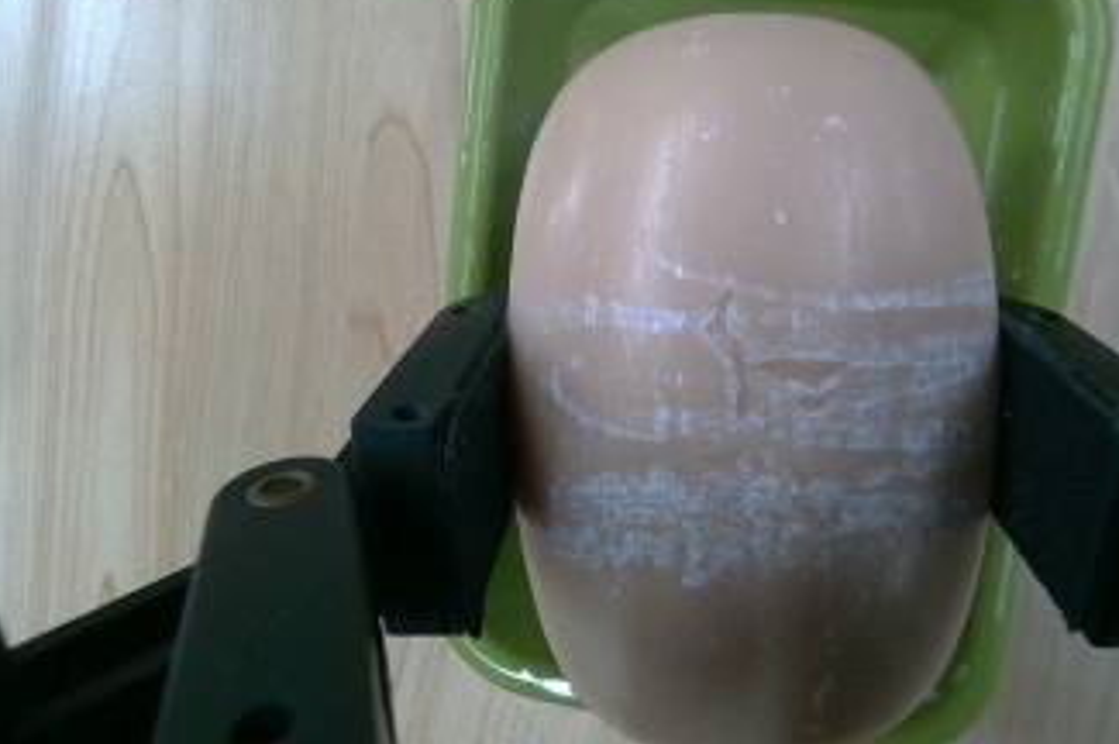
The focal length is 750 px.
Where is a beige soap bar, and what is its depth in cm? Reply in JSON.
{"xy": [755, 294], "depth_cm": 6.8}
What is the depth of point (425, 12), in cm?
15.2
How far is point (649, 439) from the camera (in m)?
0.071
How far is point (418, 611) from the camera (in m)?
0.069
